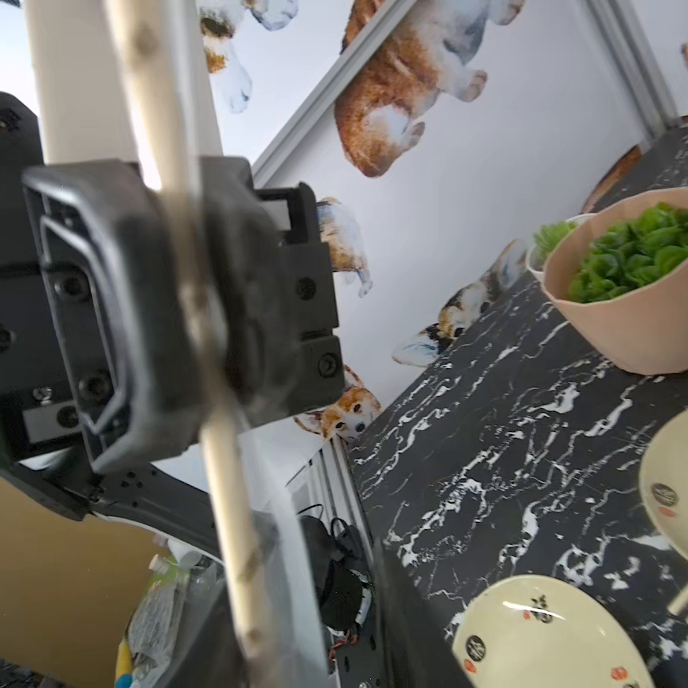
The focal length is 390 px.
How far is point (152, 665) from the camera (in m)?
0.654
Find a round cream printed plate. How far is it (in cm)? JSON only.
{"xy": [539, 634], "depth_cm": 32.0}
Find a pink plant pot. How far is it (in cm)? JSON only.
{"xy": [665, 325], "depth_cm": 32.5}
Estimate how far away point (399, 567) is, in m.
0.088
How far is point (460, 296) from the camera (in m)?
0.689
